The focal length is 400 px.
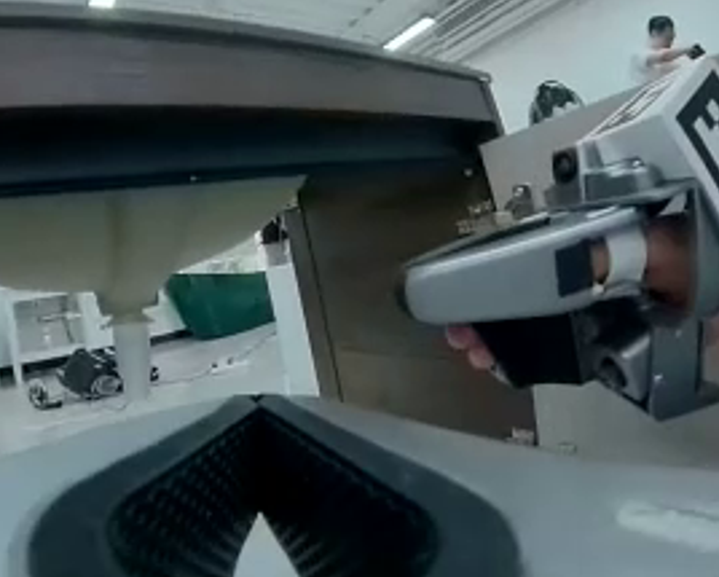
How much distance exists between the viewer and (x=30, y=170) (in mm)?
155

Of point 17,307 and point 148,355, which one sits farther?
point 17,307

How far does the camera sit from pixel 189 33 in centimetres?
19.4

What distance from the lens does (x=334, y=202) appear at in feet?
2.25

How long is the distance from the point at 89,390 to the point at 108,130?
2.34 metres

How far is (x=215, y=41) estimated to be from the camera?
208 millimetres

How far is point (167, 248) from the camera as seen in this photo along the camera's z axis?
0.33 metres

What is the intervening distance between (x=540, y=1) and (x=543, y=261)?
477.3 centimetres

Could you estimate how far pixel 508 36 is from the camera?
4174 mm

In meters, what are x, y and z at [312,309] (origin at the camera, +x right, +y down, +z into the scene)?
(-0.090, 0.043, 0.802)

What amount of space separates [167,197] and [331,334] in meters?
0.53

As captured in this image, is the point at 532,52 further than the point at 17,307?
Yes

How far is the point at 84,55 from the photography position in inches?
5.93

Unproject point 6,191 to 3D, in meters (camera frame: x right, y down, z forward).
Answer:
(-0.174, -0.042, 0.149)

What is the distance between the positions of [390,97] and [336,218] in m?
0.38

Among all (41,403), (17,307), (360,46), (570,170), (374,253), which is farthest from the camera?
(17,307)

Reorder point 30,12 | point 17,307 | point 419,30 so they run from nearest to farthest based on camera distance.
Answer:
point 30,12 → point 17,307 → point 419,30

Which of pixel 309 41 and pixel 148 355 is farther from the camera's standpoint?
pixel 148 355

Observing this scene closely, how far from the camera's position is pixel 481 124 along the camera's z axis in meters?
0.43

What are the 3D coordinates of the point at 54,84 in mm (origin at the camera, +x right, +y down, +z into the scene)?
(-144, -96, 141)

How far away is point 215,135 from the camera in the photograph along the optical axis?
226mm

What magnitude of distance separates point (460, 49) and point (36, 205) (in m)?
5.14

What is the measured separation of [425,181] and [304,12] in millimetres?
3834
